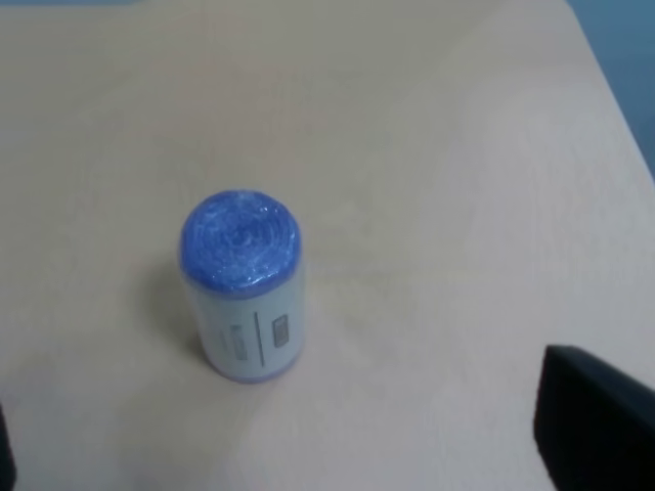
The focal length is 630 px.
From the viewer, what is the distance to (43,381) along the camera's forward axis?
1.015 ft

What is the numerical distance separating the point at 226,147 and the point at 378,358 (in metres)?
0.17

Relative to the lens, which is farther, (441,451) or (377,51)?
(377,51)

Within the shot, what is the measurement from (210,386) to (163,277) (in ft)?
0.23

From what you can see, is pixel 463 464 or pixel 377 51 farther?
pixel 377 51

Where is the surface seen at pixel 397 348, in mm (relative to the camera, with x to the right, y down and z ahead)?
(32, 45, 317)

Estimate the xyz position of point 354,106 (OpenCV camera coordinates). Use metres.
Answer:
(0.014, -0.100, 0.414)

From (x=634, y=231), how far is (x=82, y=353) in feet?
1.00

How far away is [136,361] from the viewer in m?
0.32

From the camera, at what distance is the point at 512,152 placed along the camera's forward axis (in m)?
0.39

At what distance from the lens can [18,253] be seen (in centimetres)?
35.1

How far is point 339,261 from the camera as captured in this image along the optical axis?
346 millimetres

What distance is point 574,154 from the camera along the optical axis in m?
0.39

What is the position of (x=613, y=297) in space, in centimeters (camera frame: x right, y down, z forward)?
(14.7, 2.0, 33.3)

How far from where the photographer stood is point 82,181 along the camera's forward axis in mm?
380

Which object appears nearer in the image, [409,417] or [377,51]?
[409,417]

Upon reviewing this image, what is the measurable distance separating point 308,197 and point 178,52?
16.2cm

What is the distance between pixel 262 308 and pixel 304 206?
0.12 metres

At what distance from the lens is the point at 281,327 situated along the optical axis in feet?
0.91

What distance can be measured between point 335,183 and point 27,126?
203mm

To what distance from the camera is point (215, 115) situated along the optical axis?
41.1cm
